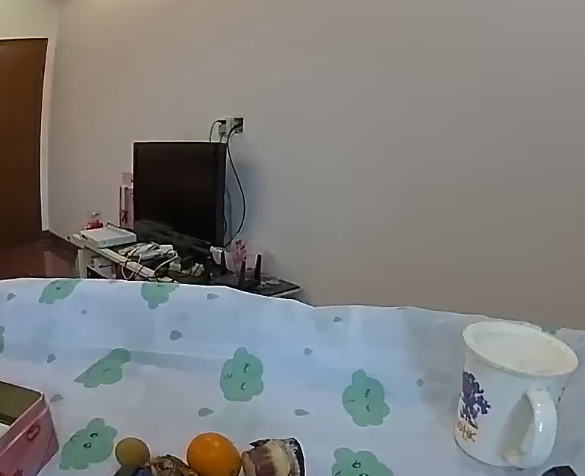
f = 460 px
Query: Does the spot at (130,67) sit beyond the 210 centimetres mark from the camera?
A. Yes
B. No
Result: A
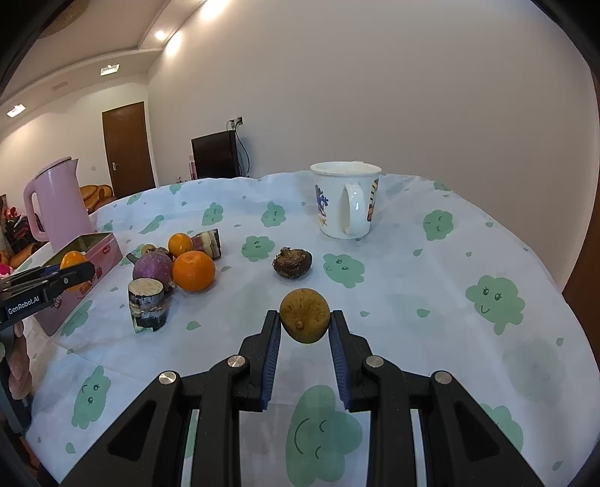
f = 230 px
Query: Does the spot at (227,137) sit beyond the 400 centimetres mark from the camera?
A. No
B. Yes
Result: A
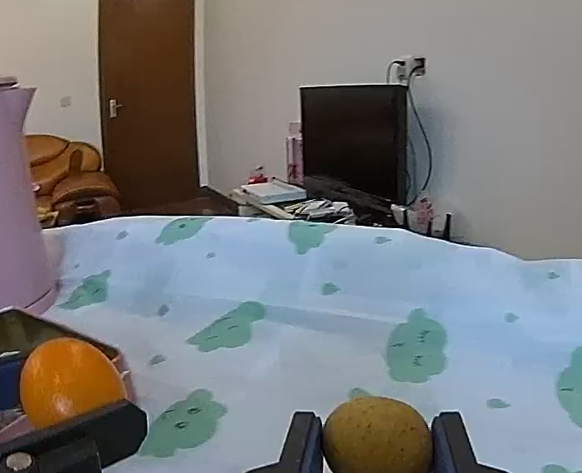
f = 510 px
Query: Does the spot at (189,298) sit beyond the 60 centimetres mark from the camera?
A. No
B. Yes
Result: A
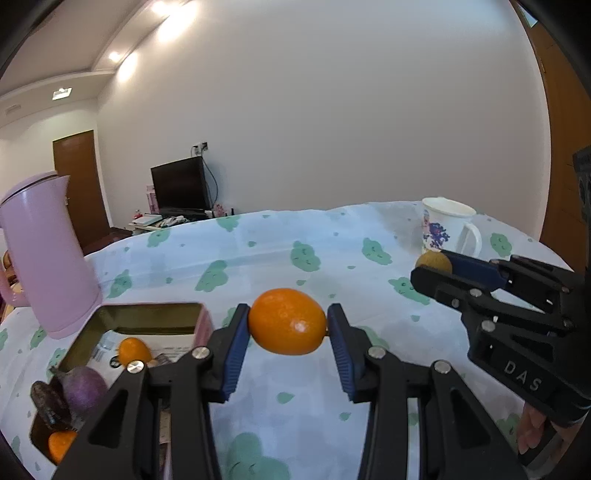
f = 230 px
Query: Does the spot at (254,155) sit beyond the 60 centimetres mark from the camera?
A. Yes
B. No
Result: A
